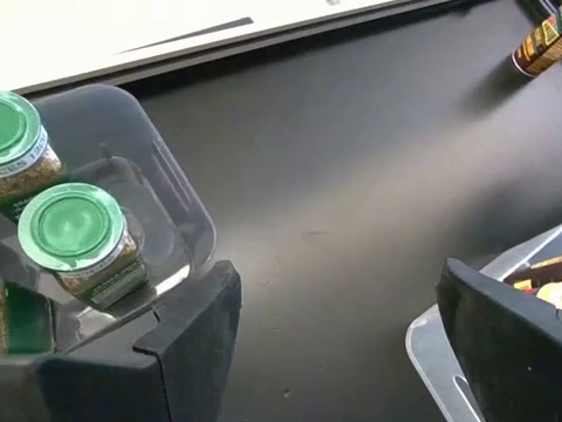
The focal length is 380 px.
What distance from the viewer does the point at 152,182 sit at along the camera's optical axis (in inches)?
12.61

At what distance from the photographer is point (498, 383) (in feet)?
0.245

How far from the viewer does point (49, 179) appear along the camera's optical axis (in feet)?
0.718

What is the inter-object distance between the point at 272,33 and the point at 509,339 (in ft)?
1.259

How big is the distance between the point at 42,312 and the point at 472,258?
367 mm

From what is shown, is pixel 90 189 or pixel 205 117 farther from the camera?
pixel 205 117

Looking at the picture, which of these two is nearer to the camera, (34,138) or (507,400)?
(507,400)

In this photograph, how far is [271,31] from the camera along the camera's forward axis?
15.22 inches

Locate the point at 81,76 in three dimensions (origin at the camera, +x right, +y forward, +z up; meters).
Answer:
(-0.163, 0.319, 0.110)

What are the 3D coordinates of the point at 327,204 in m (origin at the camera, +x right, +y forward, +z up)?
(0.044, 0.355, 0.006)

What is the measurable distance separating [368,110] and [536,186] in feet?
0.736

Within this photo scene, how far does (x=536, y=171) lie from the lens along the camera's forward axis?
0.439 m

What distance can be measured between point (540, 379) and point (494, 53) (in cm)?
55.6

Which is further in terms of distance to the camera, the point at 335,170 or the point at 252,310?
the point at 335,170

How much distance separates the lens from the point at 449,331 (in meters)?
0.095

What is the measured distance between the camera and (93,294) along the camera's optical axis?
0.740 ft

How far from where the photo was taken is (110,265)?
0.652ft

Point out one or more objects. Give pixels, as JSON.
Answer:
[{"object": "clear bin", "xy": [177, 217]}]
